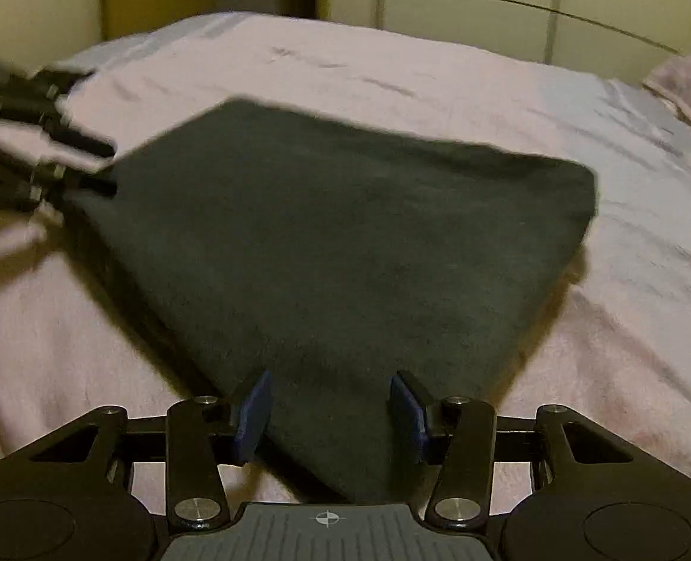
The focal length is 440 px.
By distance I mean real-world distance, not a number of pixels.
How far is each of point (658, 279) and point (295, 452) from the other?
1.031 ft

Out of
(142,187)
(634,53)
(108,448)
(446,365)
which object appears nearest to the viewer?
(108,448)

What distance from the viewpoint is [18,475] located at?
0.05 m

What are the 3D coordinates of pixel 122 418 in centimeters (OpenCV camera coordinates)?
(-4.6, 2.9, 8.0)

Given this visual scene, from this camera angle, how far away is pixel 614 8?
131.8 centimetres

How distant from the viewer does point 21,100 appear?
0.22 m

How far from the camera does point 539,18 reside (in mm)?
1535

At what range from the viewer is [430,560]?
0.05 meters

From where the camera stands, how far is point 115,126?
43.5 cm

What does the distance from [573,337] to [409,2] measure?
207.2 cm

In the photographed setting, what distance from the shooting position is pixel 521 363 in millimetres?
211

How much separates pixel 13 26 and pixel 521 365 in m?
2.03

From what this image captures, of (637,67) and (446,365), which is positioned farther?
(637,67)

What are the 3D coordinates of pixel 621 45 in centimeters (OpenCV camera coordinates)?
(122.1, -99.6, 139.7)

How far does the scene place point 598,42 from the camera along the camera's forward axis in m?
1.45

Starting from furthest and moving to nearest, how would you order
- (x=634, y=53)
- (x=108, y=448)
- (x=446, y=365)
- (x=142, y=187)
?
(x=634, y=53), (x=142, y=187), (x=446, y=365), (x=108, y=448)

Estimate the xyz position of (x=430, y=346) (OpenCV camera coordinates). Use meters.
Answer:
(0.033, 0.025, 0.163)

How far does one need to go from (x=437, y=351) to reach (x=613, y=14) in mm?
2000

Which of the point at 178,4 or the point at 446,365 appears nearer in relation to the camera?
the point at 446,365

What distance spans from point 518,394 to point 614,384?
0.07m

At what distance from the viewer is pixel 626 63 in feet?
4.69

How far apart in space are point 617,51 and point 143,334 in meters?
2.05

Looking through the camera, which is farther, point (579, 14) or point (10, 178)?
point (579, 14)
